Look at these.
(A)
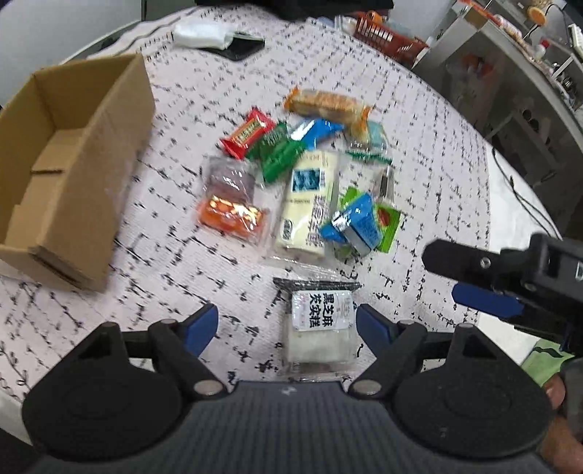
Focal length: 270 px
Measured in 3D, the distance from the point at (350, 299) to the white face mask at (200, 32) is 40.4 centimeters.
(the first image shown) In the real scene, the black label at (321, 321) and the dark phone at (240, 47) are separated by 39.0 centimeters, point to point.
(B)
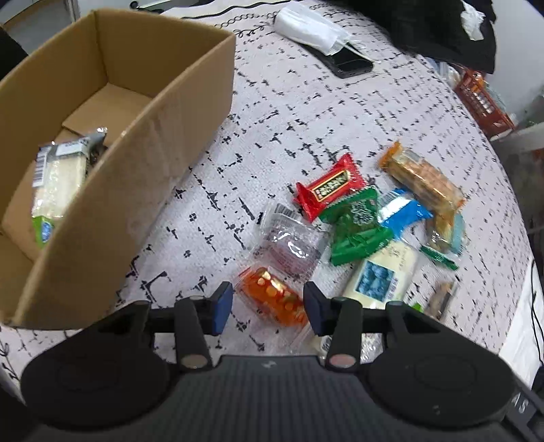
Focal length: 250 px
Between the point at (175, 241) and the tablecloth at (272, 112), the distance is 14.6 centimeters.
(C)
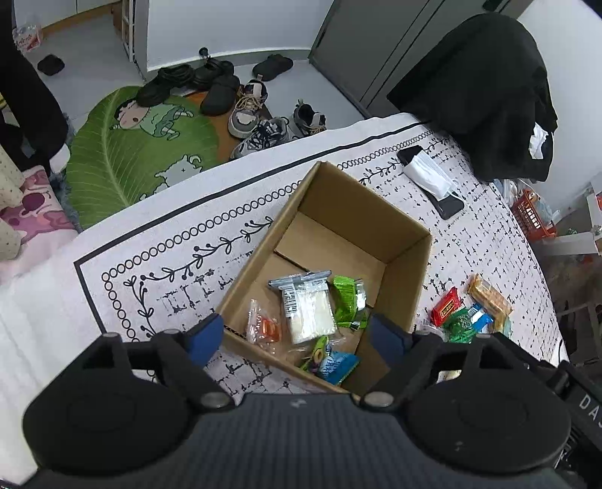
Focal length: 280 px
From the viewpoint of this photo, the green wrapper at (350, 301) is 29.9 centimeters away.
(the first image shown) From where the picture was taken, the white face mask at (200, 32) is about 29.4 centimeters away.
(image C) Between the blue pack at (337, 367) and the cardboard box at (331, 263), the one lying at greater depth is the cardboard box.
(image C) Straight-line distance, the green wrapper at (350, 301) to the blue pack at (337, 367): 7.4 centimeters.
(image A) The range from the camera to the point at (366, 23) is 40.7 centimeters.
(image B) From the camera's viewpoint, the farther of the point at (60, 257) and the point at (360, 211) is the point at (360, 211).
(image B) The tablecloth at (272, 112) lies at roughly 22.1 centimeters from the camera.
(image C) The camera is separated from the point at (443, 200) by 44.7 centimeters.
